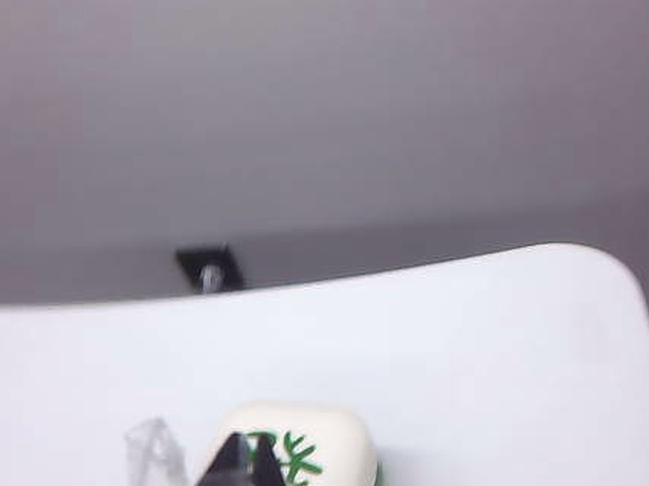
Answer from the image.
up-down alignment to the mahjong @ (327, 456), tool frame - down 21.2 centimetres
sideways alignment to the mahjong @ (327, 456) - right 1.3 centimetres
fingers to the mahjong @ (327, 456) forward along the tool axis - 15.7 centimetres
